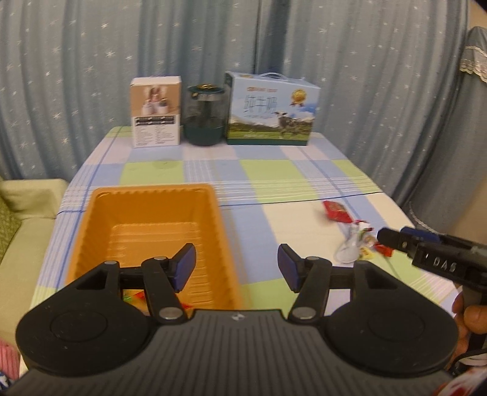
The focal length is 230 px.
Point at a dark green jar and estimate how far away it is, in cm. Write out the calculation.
Location: (203, 128)
Edges: (184, 113), (224, 116)
Apparent span = sqrt((224 - 184)^2 + (116 - 113)^2) = 40 px
Actual span ≈ 11.0 cm
Depth = focal length * actual span / apparent span = 230 * 11.0 / 40 = 63.2 cm
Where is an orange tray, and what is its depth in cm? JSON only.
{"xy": [129, 226], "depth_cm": 37.2}
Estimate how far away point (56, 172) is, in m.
0.81
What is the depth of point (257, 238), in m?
0.39
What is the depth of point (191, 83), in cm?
78.4
